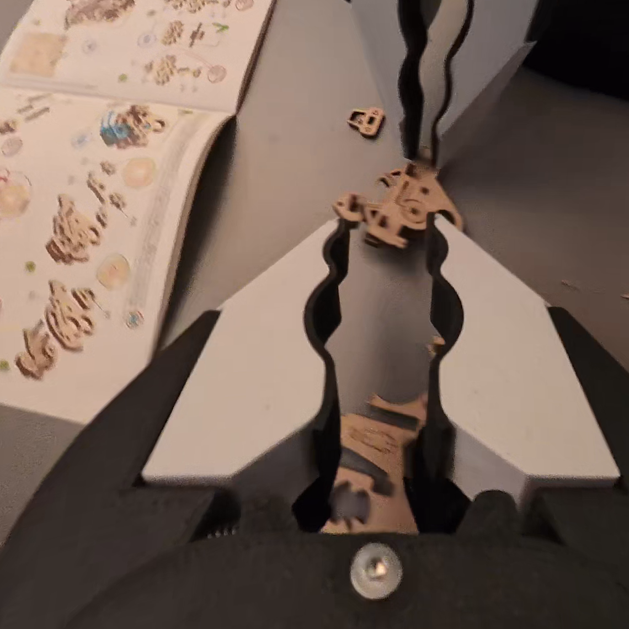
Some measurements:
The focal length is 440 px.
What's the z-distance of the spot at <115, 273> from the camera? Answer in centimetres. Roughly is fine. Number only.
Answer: 21
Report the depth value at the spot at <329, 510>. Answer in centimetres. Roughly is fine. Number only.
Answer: 17
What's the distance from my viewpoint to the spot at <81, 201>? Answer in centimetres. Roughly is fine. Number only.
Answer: 21
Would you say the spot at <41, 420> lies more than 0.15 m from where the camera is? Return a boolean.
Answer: true
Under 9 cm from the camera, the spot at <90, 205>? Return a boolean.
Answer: false
